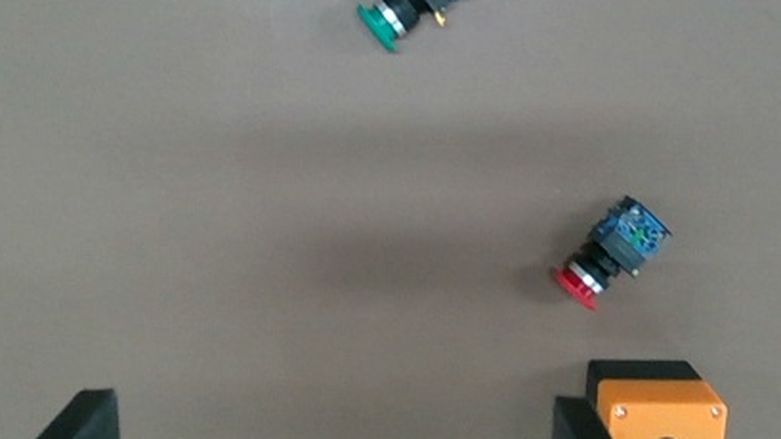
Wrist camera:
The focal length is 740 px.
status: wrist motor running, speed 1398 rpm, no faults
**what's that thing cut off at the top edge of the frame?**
It looks like a push button with a green cap and a black body.

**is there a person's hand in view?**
No, there's no hand in view.

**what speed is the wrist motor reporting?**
It's reporting 1398 rpm.

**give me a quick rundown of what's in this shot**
A plain grey-brown surface with two push-button style parts on it, one with a green cap and one with a red cap, plus black and orange gripper parts along the bottom edge.

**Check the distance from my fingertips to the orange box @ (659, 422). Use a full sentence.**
From the fingertips, the distance to the orange box @ (659, 422) comes to 15.4 in.

